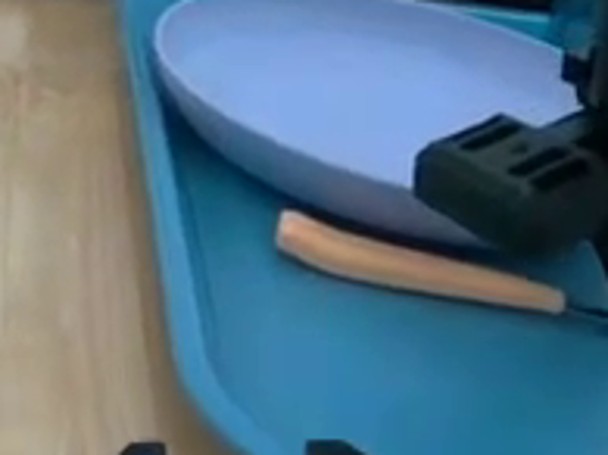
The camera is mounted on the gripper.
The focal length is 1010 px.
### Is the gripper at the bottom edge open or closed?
Open, tips apart

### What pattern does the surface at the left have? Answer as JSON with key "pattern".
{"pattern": "wood grain"}

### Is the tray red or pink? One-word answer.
Blue

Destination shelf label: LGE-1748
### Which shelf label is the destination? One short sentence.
The destination shelf label is LGE-1748.

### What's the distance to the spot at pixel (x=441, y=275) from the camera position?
The spot at pixel (x=441, y=275) is at a depth of 37.5 centimeters.

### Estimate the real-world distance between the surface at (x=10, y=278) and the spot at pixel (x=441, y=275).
Measured in 3D, the distance from the surface at (x=10, y=278) to the spot at pixel (x=441, y=275) is 15.2 centimeters.

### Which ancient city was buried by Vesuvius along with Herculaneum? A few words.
Pompeii, in Roman Italy

